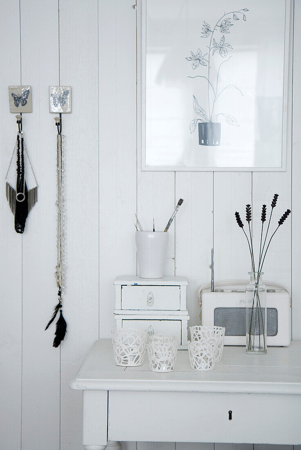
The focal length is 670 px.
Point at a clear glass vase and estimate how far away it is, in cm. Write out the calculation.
Pixel: (255, 315)
Edges: (255, 271), (255, 352)
Size in the image = 352 - 271 = 81 px
Real size: about 21.9 cm
Distance from the camera = focal length * real size / size in the image = 670 * 21.9 / 81 = 181.1 cm
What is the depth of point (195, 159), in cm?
201.6
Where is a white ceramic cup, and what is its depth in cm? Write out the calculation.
Pixel: (151, 253)
Edges: (151, 277), (152, 231)
Size in the image = sqrt((152 - 151)^2 + (277 - 231)^2) = 46 px
Real size: about 13.3 cm
Distance from the camera = focal length * real size / size in the image = 670 * 13.3 / 46 = 193.7 cm
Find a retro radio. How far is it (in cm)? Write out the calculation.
Pixel: (234, 311)
Edges: (198, 300), (290, 320)
Size in the image = sqrt((290 - 198)^2 + (320 - 300)^2) = 94 px
Real size: about 26.1 cm
Distance from the camera = focal length * real size / size in the image = 670 * 26.1 / 94 = 186.0 cm
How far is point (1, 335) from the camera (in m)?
2.051
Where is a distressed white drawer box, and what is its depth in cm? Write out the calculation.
Pixel: (152, 305)
Edges: (115, 292), (188, 318)
Size in the image = sqrt((188 - 115)^2 + (318 - 292)^2) = 77 px
Real size: about 21.6 cm
Distance from the camera = focal length * real size / size in the image = 670 * 21.6 / 77 = 187.9 cm
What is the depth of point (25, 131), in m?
2.052
